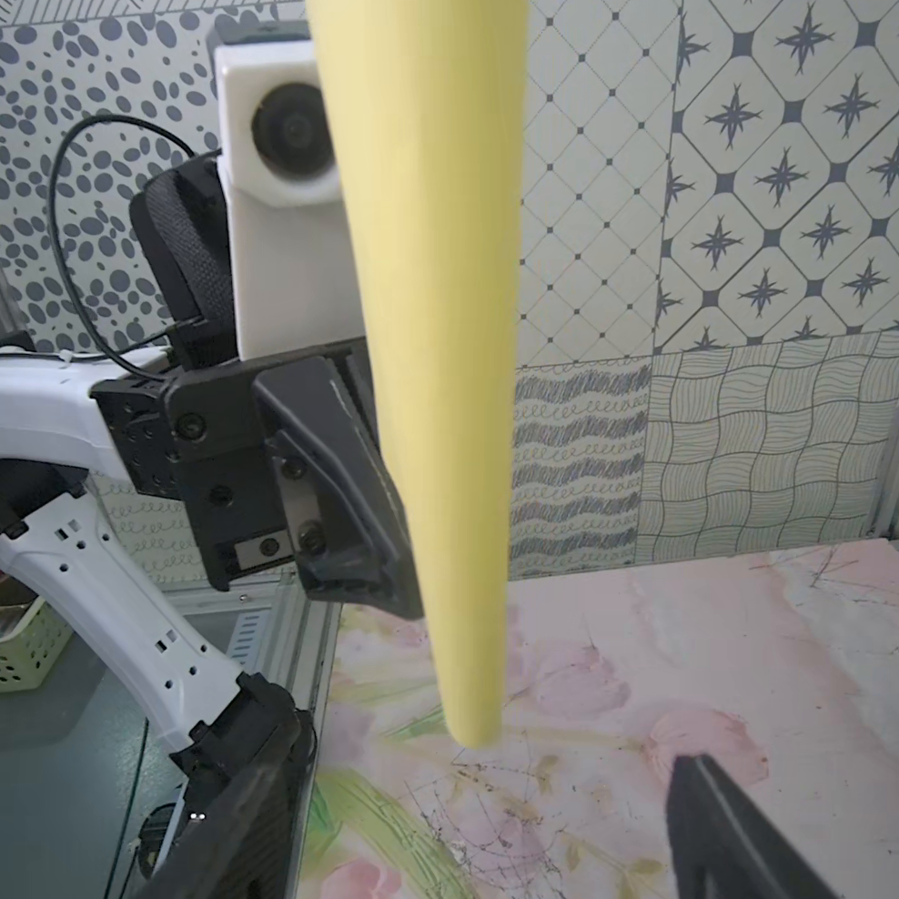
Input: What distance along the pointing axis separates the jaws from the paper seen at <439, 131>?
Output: 12 mm.
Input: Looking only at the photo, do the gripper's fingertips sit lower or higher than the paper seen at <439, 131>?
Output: Lower.
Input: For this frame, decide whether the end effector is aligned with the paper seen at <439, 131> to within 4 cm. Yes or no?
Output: No.
